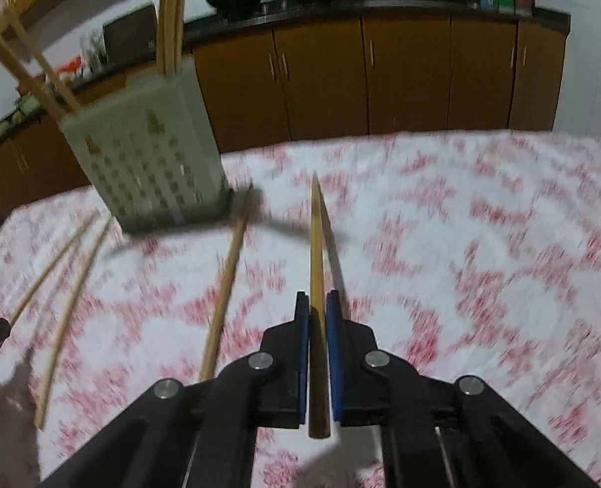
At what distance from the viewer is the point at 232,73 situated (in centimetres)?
120.4

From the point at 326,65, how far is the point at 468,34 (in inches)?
27.79

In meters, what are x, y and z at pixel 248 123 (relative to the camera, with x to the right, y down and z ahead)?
(-0.259, -0.579, 1.380)

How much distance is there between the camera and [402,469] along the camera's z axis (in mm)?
44

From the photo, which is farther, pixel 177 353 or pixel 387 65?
pixel 387 65

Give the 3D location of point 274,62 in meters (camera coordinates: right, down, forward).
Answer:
(-0.122, -0.796, 1.171)

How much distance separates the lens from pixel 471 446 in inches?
1.88

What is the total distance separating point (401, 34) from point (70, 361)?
1.472m

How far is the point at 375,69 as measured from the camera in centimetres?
117.9

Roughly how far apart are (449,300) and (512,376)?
7.0 cm

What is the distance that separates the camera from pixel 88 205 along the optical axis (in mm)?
369

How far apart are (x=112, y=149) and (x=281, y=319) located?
204 millimetres

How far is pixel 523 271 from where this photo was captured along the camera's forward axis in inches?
7.40

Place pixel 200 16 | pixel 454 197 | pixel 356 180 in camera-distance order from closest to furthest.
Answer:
1. pixel 454 197
2. pixel 356 180
3. pixel 200 16

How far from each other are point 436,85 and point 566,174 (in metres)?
1.200

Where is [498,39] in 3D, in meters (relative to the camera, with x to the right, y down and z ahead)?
(0.942, -0.970, 0.984)

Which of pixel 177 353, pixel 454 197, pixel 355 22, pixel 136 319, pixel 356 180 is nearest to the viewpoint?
pixel 177 353

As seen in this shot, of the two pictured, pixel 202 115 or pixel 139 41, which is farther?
pixel 139 41

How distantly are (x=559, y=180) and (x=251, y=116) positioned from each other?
4.395 ft

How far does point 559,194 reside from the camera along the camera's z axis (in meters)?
0.240

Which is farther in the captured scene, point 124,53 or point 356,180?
point 124,53

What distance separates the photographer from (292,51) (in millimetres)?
1136

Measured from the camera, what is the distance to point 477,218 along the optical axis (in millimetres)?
240
